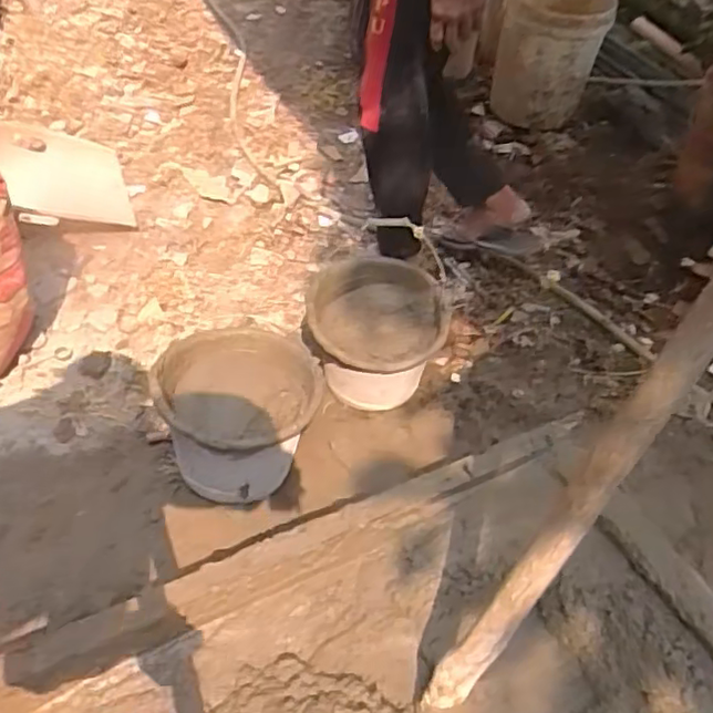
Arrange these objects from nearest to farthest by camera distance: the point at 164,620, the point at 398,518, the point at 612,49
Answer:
1. the point at 164,620
2. the point at 398,518
3. the point at 612,49

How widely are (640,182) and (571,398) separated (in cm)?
92.7

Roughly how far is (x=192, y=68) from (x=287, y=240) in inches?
34.55

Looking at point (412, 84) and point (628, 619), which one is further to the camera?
point (412, 84)

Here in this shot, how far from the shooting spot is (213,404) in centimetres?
107.6

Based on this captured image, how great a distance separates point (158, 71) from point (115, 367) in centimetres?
124.5

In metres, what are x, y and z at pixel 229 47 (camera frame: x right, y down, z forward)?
(-0.429, -1.048, 2.370)

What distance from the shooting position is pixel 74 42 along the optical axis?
7.593 feet

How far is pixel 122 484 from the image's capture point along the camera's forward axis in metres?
1.196

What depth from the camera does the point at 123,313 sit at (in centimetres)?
147.0

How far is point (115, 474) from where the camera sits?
1.215 m

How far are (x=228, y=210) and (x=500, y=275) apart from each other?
69.5 cm

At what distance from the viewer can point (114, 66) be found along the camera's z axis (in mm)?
2205

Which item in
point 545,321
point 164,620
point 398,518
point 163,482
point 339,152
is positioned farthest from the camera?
point 339,152

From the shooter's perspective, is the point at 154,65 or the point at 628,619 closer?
the point at 628,619

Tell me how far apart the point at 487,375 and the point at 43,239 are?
105.7 centimetres

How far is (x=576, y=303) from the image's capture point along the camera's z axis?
63.33 inches

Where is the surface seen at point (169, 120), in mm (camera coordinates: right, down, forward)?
(-549, -696, 2061)

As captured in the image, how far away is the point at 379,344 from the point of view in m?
1.257

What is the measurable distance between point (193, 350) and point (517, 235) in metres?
0.827

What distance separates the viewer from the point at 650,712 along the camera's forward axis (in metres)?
0.896

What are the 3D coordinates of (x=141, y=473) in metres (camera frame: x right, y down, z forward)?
(-0.372, 0.202, 1.210)

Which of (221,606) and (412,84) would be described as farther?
(412,84)
